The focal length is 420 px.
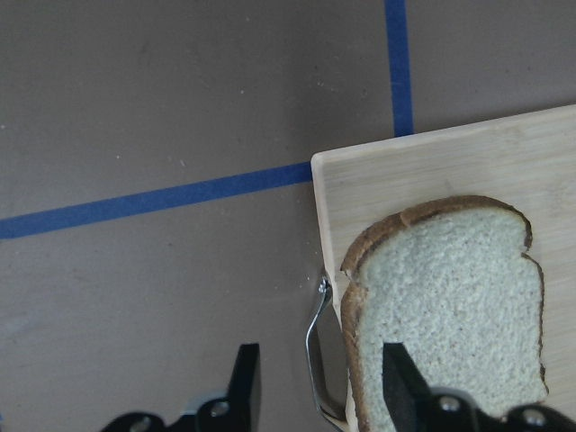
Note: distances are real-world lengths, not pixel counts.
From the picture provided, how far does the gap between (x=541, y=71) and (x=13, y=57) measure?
24.2cm

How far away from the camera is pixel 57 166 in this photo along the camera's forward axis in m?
0.187

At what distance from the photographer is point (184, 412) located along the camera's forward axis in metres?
0.225

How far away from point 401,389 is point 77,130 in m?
0.166

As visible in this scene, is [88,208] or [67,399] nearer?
[88,208]

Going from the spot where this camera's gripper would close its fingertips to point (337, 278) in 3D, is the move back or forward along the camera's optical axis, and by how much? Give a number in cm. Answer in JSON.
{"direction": "forward", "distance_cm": 5.0}

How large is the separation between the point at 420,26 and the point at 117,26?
134 millimetres

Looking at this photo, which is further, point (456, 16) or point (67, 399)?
point (67, 399)

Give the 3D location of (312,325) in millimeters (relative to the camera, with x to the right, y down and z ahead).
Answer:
(13, 60, 230)

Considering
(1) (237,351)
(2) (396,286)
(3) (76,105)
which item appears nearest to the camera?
(3) (76,105)

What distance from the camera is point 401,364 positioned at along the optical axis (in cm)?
13.6

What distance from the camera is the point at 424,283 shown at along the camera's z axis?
0.205 m

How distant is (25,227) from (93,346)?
6.9cm

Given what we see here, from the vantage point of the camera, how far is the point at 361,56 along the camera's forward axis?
192 mm

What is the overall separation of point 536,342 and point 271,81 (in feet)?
0.642

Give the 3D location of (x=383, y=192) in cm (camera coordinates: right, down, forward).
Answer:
(4.5, -1.1, 20.0)

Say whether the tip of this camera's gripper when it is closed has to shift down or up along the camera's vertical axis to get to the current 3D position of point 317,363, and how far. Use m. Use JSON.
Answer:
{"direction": "down", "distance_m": 0.026}

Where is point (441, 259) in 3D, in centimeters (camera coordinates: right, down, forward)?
(7.3, 2.1, 20.2)

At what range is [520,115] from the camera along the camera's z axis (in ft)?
0.685

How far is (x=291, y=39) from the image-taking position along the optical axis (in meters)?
0.186

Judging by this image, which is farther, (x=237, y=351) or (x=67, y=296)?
(x=237, y=351)

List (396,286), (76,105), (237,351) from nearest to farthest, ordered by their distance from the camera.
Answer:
1. (76,105)
2. (396,286)
3. (237,351)

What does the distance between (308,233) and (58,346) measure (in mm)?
140

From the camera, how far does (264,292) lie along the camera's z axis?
0.723 ft

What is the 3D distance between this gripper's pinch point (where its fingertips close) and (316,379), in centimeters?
9.0

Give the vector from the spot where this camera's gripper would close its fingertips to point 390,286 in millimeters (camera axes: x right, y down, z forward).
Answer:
(37, -24, 42)

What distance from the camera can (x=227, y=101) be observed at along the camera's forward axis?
18.9cm
